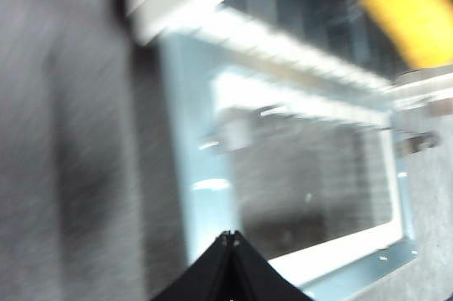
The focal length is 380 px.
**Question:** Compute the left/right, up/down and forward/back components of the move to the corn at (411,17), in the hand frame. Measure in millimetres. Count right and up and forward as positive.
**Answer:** (123, 77, 174)

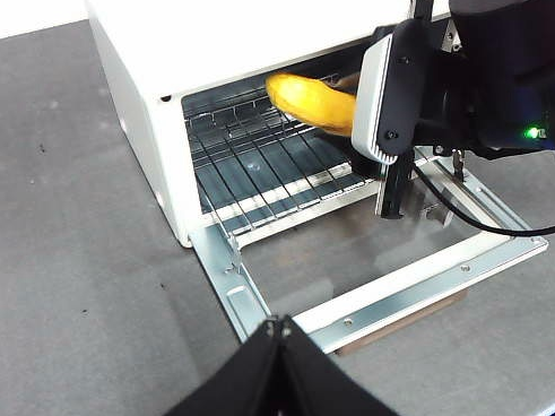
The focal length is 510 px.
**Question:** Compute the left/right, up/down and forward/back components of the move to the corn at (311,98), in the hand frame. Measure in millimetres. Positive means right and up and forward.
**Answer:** (23, 29, 276)

